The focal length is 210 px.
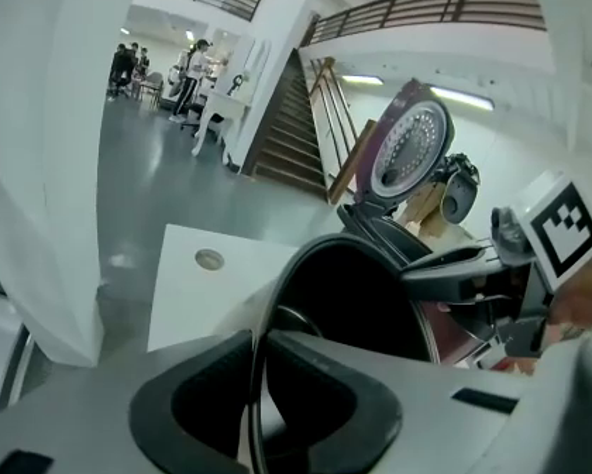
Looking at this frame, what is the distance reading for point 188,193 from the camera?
1.610 meters

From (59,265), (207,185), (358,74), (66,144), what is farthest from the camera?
(358,74)

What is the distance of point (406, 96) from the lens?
1.041 feet

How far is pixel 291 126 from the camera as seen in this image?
3228 millimetres

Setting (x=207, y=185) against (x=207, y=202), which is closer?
(x=207, y=202)

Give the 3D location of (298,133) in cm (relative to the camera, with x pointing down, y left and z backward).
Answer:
(-168.2, -7.4, -326.8)

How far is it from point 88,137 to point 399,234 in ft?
2.520

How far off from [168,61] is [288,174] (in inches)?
159.71

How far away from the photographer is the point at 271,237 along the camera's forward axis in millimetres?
1754

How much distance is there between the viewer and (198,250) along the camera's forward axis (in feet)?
1.260

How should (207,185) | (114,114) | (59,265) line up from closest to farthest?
(59,265) → (207,185) → (114,114)

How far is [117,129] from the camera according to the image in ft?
6.051

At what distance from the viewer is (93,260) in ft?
1.604

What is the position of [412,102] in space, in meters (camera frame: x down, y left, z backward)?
(-0.232, -0.214, -0.326)

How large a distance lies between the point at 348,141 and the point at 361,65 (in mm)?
1976

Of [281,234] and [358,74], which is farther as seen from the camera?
[358,74]

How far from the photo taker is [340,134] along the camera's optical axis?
3169 mm

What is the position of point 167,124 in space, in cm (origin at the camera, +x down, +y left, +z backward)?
(-175.3, 193.0, -263.6)

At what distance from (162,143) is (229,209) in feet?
4.616

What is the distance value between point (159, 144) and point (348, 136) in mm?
2635

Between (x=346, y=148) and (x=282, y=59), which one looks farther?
(x=346, y=148)

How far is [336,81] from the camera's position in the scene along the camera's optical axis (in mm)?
3346

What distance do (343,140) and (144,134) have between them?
2.811 m
